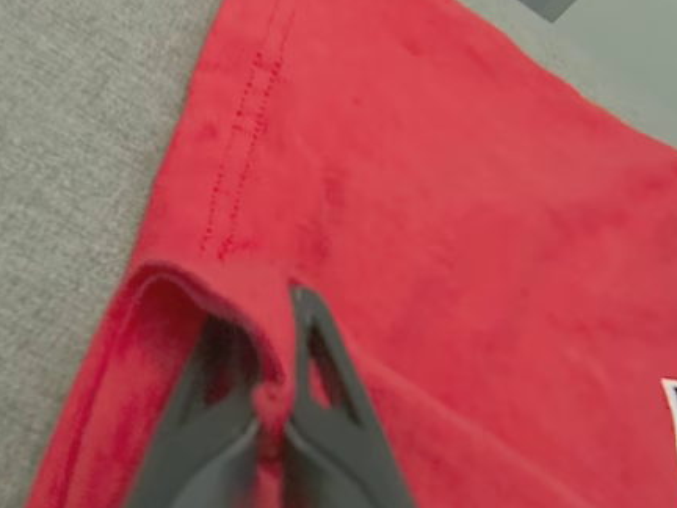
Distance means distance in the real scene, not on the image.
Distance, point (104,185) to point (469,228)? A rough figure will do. ~4 inches
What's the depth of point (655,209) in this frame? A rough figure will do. ~10 inches
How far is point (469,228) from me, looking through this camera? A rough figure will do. ~8 inches
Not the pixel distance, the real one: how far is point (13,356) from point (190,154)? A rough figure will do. ~2 inches
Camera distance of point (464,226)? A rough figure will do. ~7 inches
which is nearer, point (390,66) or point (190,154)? Point (190,154)
